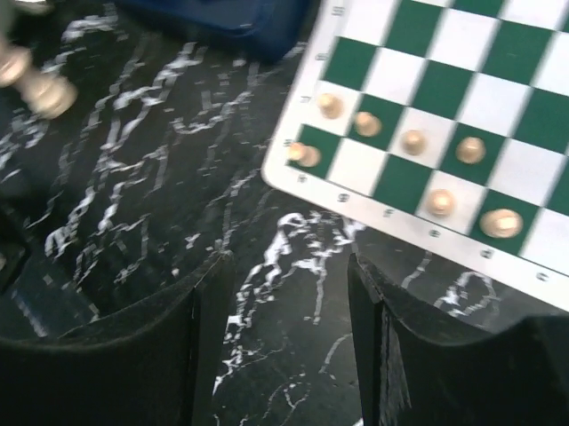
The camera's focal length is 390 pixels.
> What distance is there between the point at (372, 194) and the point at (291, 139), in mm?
81 mm
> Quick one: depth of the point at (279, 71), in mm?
325 mm
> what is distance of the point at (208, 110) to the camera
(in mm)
352 mm
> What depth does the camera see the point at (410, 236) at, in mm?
279 mm
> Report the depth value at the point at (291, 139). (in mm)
318 mm
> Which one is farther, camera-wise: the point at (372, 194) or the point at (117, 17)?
the point at (117, 17)
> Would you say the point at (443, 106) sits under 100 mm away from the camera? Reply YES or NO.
NO
